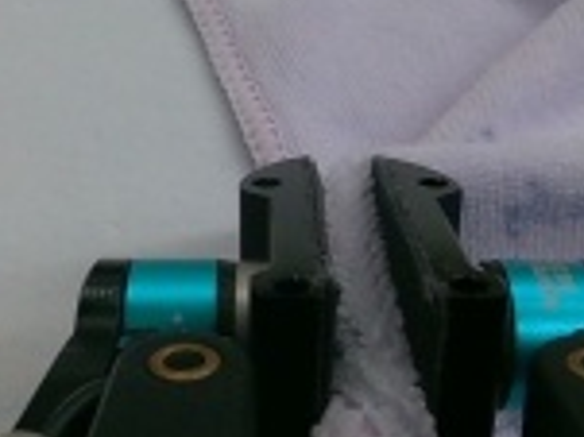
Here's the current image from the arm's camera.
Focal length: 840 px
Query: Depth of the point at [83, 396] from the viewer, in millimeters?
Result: The camera is 75 mm from the point at [83, 396].
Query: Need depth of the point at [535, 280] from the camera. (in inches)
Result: It's roughly 3.3 in from the lens.
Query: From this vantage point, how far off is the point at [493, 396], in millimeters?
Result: Its depth is about 81 mm.
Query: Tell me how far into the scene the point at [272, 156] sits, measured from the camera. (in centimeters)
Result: Maybe 13.3 cm.
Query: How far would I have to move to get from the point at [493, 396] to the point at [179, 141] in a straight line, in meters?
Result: I'd say 0.078 m.
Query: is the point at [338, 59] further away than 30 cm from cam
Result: No
